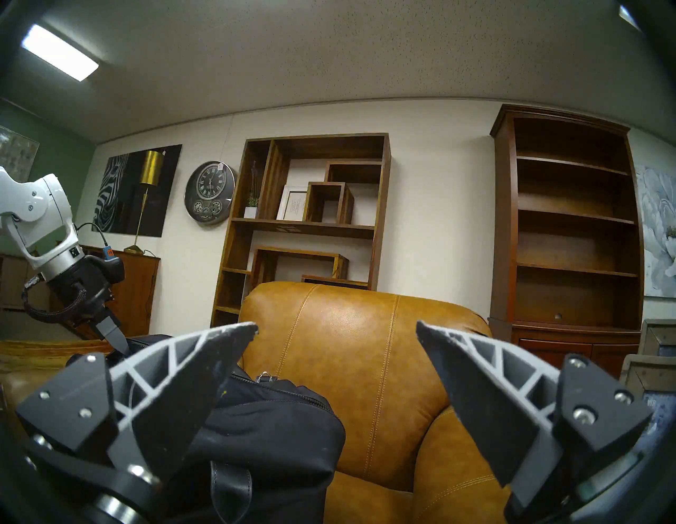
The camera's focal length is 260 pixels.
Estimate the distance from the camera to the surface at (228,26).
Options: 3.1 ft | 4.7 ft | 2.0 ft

4.7 ft

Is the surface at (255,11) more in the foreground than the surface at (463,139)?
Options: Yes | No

Yes

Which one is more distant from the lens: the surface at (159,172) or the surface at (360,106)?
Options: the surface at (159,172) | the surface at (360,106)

the surface at (159,172)

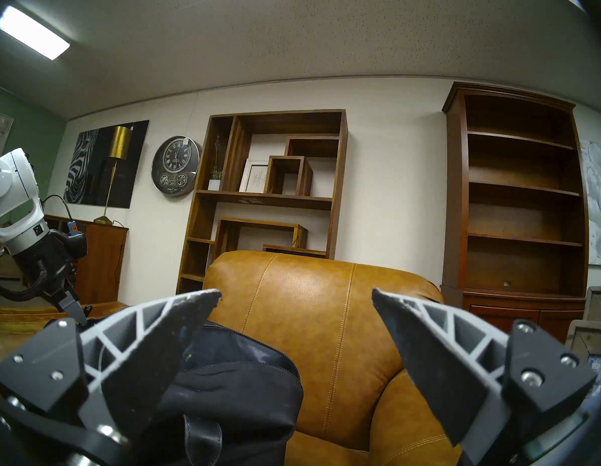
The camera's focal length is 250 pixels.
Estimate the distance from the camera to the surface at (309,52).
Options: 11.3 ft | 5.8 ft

5.8 ft

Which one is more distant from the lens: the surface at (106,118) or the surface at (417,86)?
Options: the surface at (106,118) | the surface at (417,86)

the surface at (106,118)

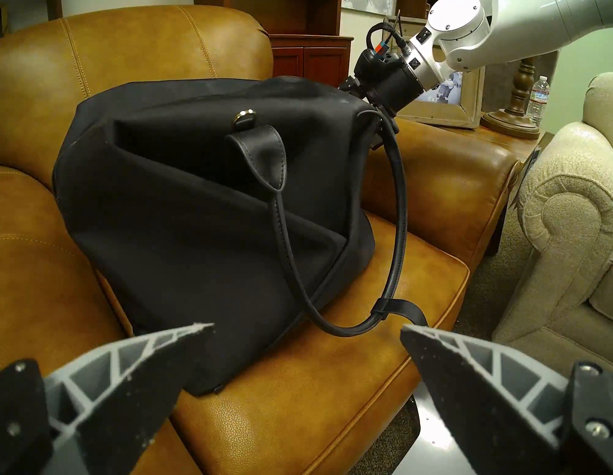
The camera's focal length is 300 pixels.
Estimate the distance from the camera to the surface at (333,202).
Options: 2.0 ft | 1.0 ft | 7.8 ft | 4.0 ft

1.0 ft

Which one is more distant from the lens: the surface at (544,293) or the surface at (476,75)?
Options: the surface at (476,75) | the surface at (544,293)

the surface at (476,75)

